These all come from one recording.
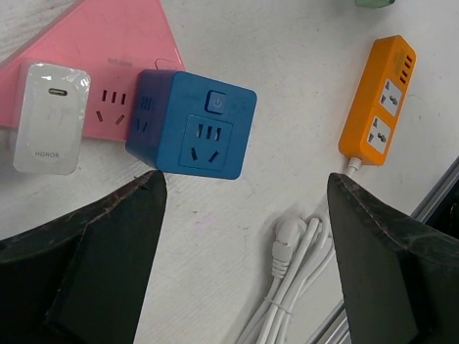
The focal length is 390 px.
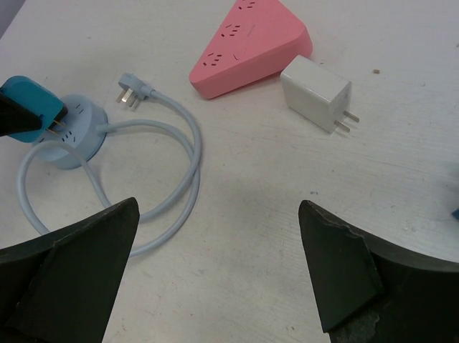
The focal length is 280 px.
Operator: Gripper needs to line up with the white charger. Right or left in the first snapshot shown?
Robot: left
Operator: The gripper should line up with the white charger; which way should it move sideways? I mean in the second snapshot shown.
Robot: right
